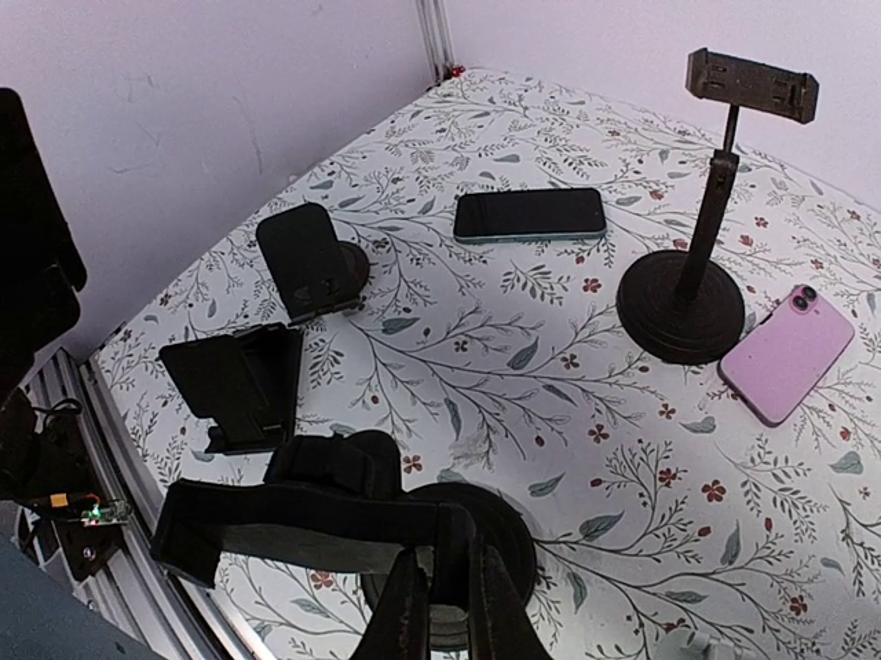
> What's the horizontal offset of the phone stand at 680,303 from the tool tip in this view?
The horizontal offset in the image from the tool tip to the phone stand at 680,303 is 19.0 centimetres to the right.
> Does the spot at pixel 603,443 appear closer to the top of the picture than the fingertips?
Yes.
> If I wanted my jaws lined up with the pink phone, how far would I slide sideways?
The TCP must translate sideways to align with the pink phone, by 28.4 centimetres to the right.
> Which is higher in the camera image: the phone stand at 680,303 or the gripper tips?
In the camera image, the phone stand at 680,303 appears higher than the gripper tips.
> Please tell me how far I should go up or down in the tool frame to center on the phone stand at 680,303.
In the gripper's frame, the vertical correction needed to align with the phone stand at 680,303 is 4.1 centimetres down.
